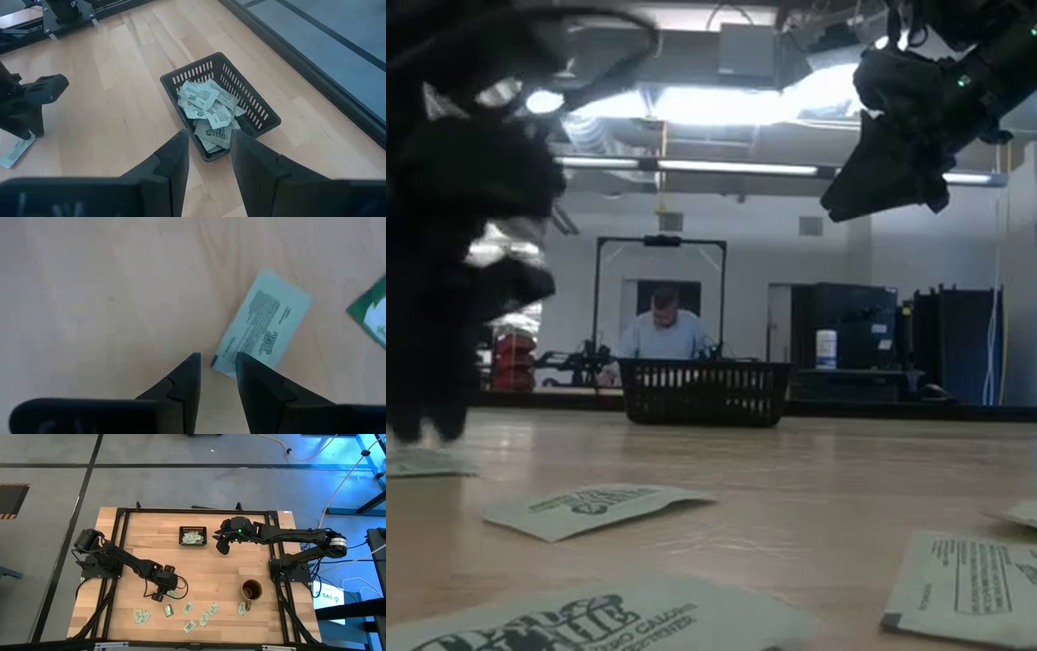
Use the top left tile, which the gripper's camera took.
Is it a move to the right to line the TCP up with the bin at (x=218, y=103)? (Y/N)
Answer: Y
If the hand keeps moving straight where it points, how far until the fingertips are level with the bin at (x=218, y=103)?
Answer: 18.2 centimeters
